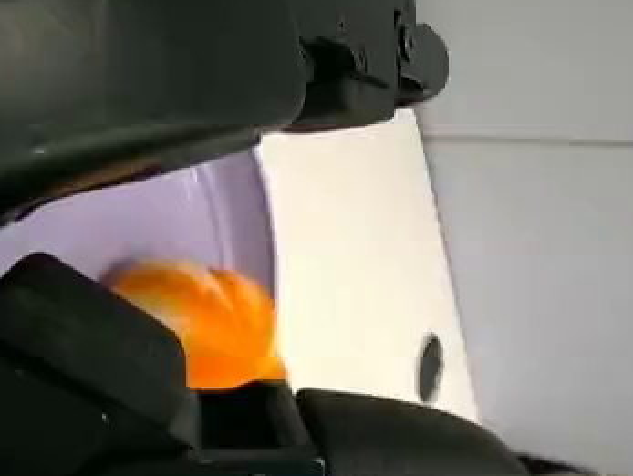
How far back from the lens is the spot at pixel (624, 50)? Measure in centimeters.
40.1
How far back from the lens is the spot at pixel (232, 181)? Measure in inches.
11.9
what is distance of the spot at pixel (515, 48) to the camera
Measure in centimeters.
43.1
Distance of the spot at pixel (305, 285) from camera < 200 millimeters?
No
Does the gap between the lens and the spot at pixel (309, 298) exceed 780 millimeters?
No
